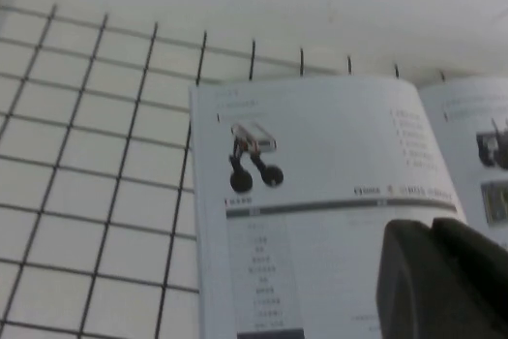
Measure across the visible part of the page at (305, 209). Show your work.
True size ≈ 21.2 cm
Opposite edges: (197, 214), (458, 203)
Size in pixels = √((458 - 197)² + (214 - 203)²) = 261 px
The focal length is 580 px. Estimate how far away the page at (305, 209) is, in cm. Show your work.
Distance from the camera = focal length × true size / size in pixels = 580 × 21.2 / 261 = 47.1 cm
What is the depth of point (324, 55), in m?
0.586
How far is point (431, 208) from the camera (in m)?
0.461
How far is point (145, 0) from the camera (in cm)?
53.8
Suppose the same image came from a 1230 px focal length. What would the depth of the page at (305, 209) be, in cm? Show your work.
Distance from the camera = focal length × true size / size in pixels = 1230 × 21.2 / 261 = 99.9 cm
